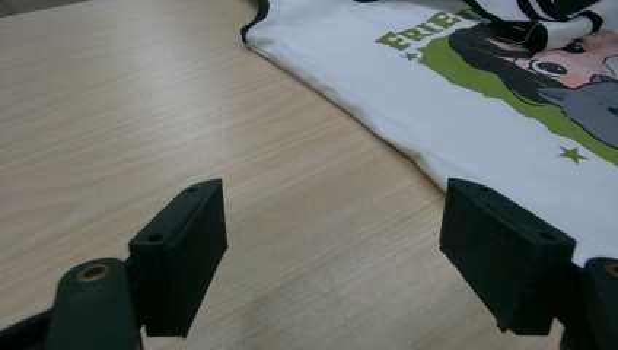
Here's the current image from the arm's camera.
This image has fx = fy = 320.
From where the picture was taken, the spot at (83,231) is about 5.8 inches away.
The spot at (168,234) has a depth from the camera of 2.6 inches.
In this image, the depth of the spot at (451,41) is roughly 10.0 inches.
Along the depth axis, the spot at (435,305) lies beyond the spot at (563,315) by 2.1 inches.
